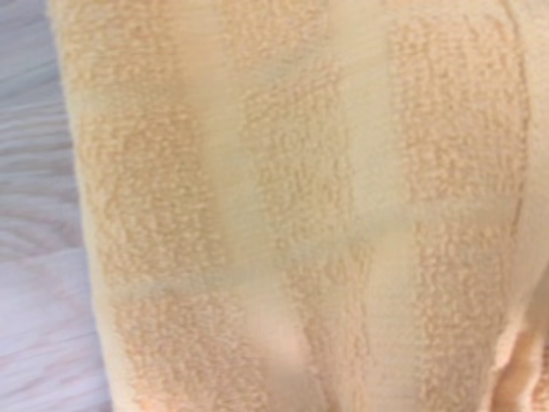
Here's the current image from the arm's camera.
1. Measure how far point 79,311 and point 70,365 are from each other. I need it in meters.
0.018 meters
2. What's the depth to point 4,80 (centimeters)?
17.8 centimeters
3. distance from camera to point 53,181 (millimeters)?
173 millimeters
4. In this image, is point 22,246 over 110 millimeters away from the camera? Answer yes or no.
Yes
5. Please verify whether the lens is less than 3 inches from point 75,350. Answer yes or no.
No
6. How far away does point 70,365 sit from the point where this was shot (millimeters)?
170 millimeters
